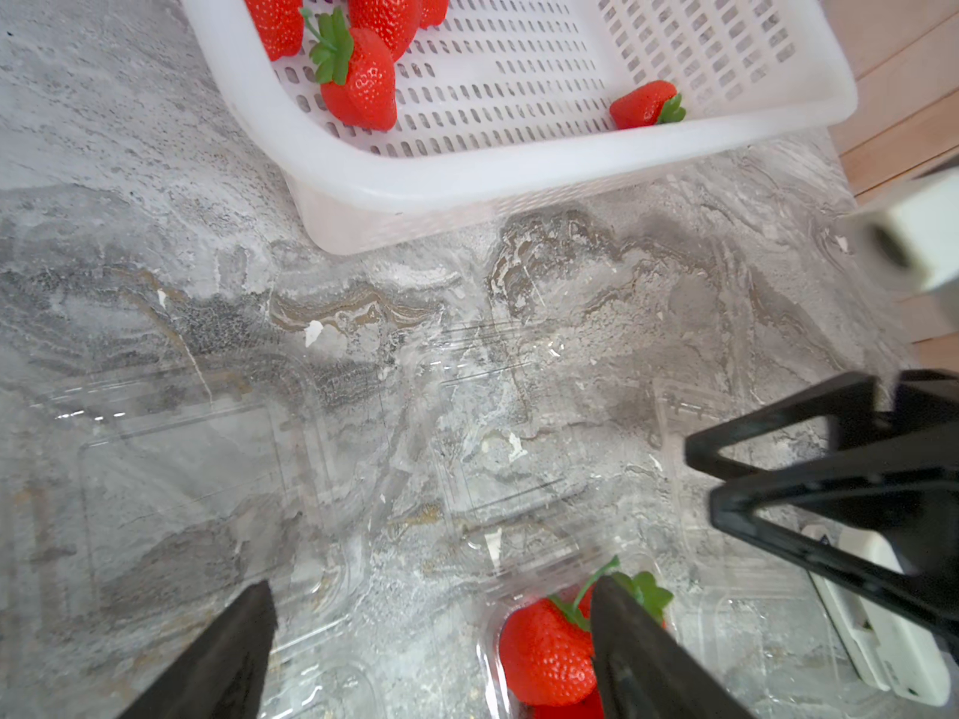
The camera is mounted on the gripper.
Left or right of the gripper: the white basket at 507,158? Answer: right
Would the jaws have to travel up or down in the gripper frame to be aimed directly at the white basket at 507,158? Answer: up
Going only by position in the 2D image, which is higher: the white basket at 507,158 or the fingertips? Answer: the white basket at 507,158
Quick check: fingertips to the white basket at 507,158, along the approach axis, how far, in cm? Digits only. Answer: 8.4
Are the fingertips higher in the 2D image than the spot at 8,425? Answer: no
